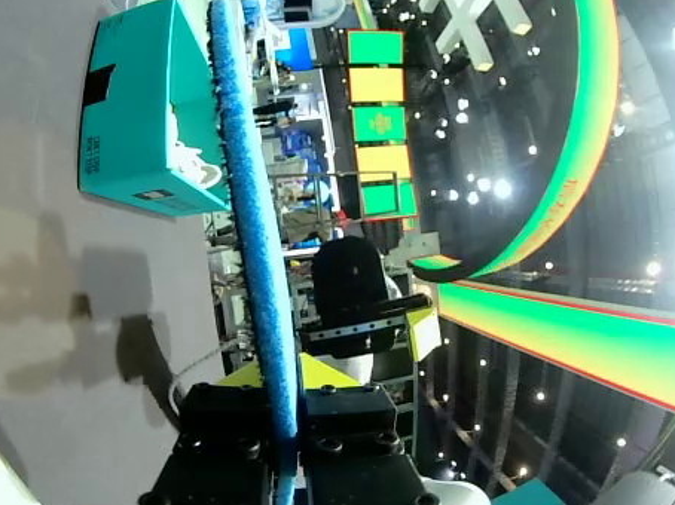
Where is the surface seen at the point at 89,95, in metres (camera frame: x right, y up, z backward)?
(-0.335, 0.217, -0.292)

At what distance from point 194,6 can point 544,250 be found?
20.484 feet

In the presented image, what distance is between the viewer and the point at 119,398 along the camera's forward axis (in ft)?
1.078

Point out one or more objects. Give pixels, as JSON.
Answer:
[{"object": "insole", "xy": [250, 170]}]

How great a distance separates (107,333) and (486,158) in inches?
235.52

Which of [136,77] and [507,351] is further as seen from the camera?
[507,351]

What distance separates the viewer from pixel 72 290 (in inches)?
10.78

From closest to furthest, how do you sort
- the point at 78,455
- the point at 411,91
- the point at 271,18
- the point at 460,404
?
the point at 78,455 → the point at 271,18 → the point at 460,404 → the point at 411,91

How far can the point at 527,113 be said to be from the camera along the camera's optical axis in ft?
13.337

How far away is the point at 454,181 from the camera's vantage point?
605.8 cm

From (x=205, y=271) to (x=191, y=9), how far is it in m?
3.852

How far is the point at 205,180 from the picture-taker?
0.574 metres

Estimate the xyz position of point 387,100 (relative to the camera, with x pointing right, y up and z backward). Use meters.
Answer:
(1.189, 3.403, -6.456)

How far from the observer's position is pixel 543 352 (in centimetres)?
366.0

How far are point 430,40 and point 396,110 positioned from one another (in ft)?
6.198

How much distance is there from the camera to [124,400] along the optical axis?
338 mm

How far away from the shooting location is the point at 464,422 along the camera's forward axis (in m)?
5.769

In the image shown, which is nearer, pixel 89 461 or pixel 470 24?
pixel 89 461
